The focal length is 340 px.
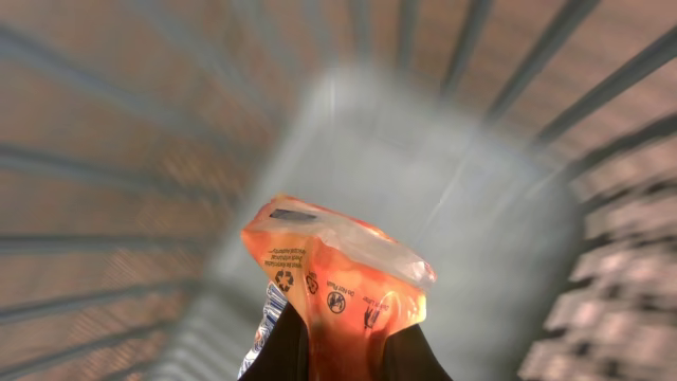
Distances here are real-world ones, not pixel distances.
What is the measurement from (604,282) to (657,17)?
0.462 feet

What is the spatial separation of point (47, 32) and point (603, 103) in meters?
0.23

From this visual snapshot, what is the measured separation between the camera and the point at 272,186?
0.948ft

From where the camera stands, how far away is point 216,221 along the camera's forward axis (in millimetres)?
258

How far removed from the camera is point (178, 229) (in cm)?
22.4

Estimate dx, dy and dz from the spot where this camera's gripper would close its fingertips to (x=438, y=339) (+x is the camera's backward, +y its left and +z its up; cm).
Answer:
(-16.1, -7.4, -7.6)

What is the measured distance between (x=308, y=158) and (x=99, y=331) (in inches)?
7.26

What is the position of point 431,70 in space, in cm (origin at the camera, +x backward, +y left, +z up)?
(-22.3, -5.9, 7.9)

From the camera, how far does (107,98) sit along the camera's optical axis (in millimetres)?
142

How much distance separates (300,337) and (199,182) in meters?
0.18

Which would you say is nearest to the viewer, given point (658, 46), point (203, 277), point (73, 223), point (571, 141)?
point (658, 46)

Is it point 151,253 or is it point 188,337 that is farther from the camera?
point 188,337

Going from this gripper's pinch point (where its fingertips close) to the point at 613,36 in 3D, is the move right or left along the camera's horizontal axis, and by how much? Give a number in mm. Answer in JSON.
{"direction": "right", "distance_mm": 109}

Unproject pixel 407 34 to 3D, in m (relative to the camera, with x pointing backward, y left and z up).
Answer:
(-0.201, -0.039, 0.093)

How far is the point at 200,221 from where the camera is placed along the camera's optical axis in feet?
0.79

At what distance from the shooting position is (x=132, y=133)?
6.31 inches

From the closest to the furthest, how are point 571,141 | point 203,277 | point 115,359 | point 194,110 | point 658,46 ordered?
point 658,46
point 194,110
point 571,141
point 115,359
point 203,277

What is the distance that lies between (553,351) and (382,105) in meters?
0.21

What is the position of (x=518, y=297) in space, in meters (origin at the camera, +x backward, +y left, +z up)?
(-0.248, -0.129, -0.077)

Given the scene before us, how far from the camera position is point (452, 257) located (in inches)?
10.24

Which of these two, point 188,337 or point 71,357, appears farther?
point 188,337

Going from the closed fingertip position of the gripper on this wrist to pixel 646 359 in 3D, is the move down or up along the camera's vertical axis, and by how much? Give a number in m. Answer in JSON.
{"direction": "down", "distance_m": 0.041}

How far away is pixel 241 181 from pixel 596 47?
22.4cm

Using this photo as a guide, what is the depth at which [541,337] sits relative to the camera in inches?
8.72

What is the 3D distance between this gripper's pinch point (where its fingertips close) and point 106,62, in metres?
0.13

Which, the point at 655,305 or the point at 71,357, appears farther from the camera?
the point at 71,357

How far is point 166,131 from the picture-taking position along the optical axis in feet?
0.58
